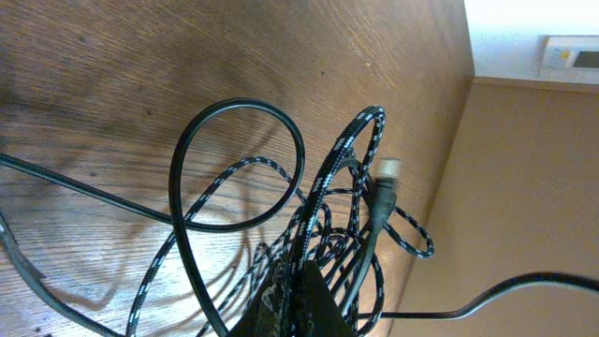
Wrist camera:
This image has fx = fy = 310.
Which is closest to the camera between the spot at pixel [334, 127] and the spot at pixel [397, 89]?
Of the spot at pixel [334, 127] and the spot at pixel [397, 89], the lower depth value goes to the spot at pixel [334, 127].
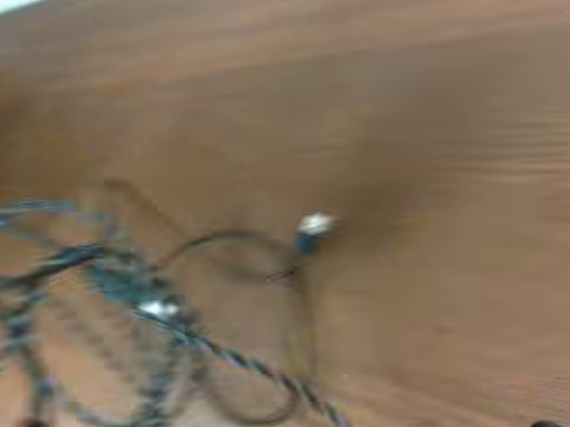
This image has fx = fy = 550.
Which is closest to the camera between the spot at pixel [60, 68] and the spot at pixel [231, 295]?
Of the spot at pixel [60, 68] and the spot at pixel [231, 295], the lower depth value goes to the spot at pixel [231, 295].
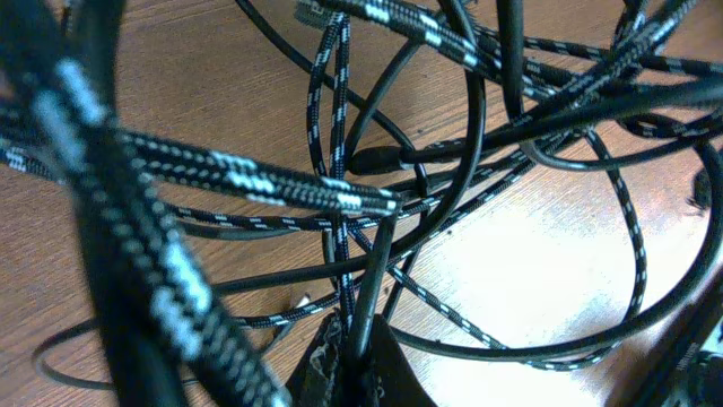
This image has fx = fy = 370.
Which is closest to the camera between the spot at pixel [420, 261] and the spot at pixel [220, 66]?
Of the spot at pixel [420, 261] and the spot at pixel [220, 66], the lower depth value goes to the spot at pixel [220, 66].
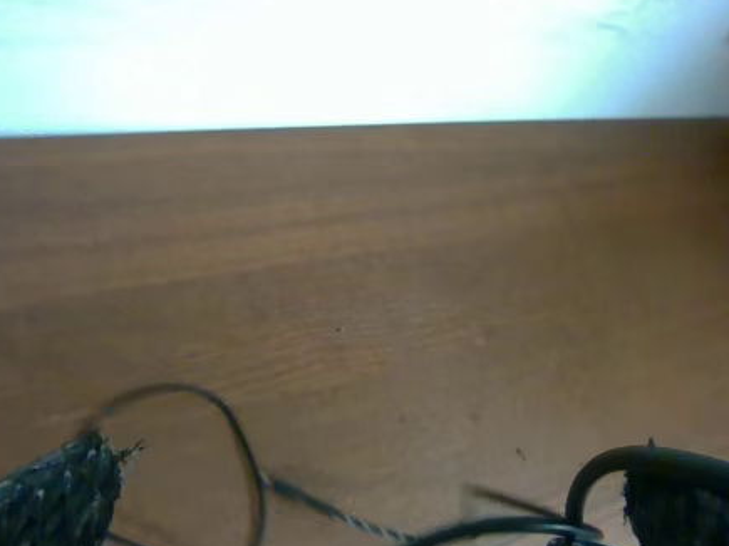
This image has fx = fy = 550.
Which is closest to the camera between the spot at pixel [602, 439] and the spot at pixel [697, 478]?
Of the spot at pixel [602, 439] and the spot at pixel [697, 478], the lower depth value goes to the spot at pixel [697, 478].
